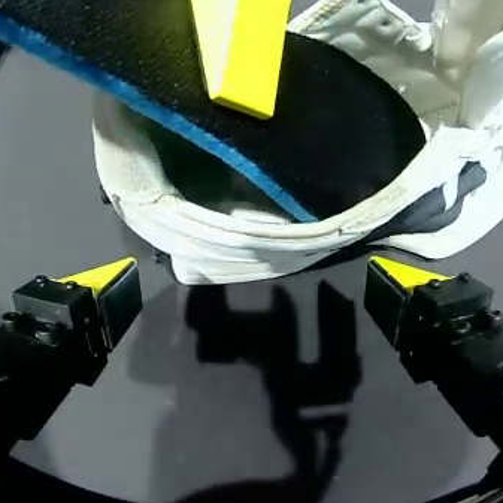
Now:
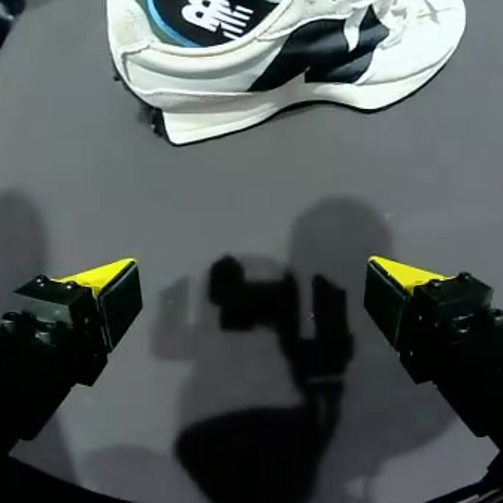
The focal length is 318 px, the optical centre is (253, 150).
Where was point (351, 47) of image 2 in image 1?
[448, 203]
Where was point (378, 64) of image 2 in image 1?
[464, 214]
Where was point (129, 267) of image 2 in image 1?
on the gripper
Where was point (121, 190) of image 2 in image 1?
hidden
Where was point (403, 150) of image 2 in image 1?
hidden
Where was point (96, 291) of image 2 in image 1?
on the gripper
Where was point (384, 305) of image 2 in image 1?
on the gripper
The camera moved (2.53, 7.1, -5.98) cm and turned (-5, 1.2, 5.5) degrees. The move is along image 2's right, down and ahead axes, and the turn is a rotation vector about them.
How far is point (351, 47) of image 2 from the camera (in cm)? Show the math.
Same point in image 1: (448, 203)
Lens distortion: too large to triangulate
Depth: about 18.9 cm
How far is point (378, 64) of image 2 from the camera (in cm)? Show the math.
Same point in image 1: (464, 214)
Lens distortion: too large to triangulate
Depth: about 20.5 cm
